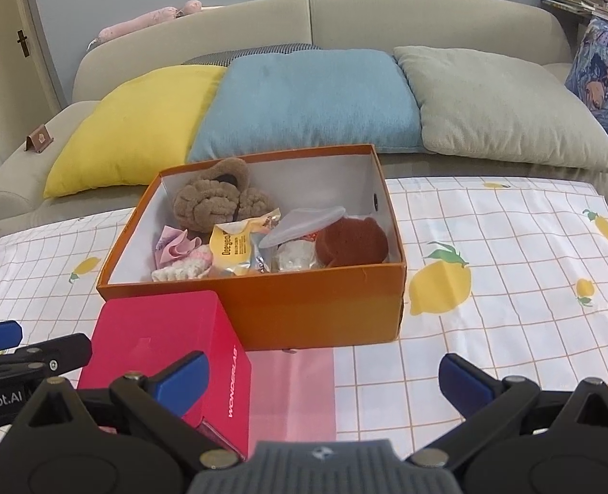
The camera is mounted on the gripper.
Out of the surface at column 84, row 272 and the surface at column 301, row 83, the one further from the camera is the surface at column 301, row 83.
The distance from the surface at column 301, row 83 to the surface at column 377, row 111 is 16.5 centimetres.
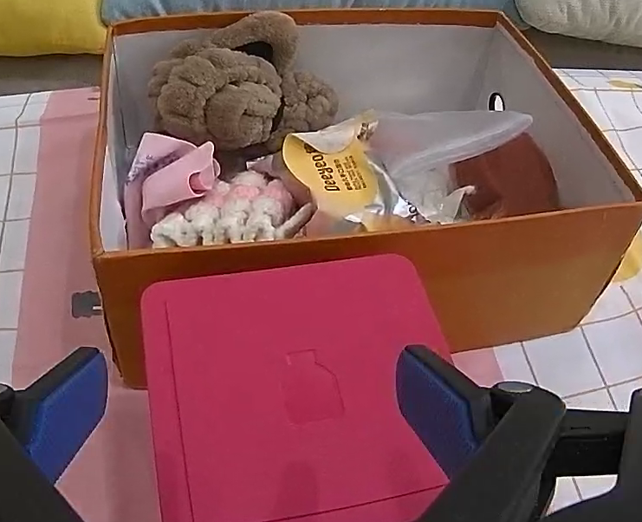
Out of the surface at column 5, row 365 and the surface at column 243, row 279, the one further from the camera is the surface at column 5, row 365.
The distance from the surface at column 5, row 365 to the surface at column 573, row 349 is 35.2 centimetres.
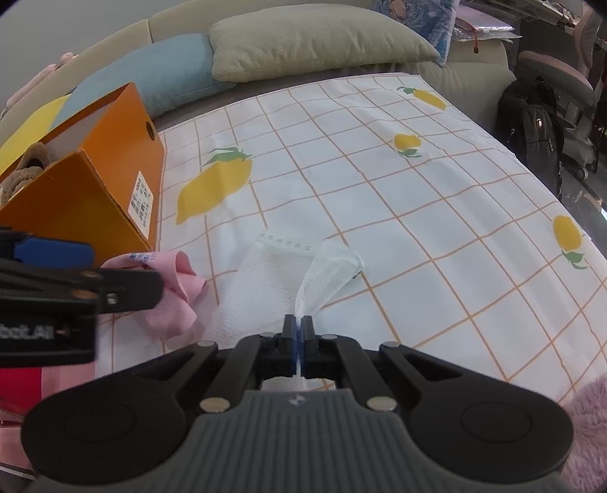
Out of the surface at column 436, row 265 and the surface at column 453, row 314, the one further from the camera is the surface at column 436, row 265.
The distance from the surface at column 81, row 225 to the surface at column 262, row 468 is 21.0 centimetres.
